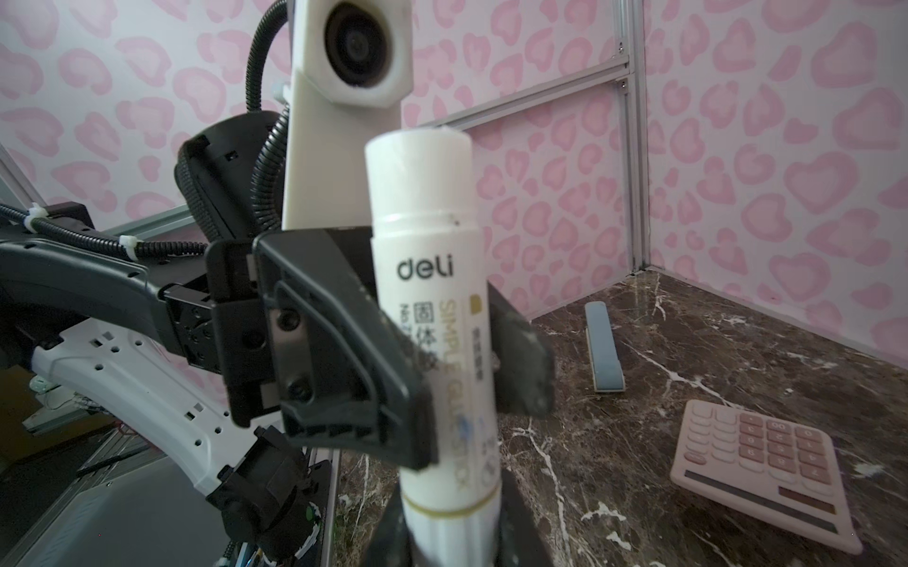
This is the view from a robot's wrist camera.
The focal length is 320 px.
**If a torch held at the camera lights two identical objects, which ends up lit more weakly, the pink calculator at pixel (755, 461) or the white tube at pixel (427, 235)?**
The pink calculator.

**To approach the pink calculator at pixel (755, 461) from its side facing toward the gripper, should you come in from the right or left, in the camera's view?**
Left.

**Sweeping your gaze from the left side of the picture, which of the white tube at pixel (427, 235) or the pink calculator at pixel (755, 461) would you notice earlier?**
The white tube.

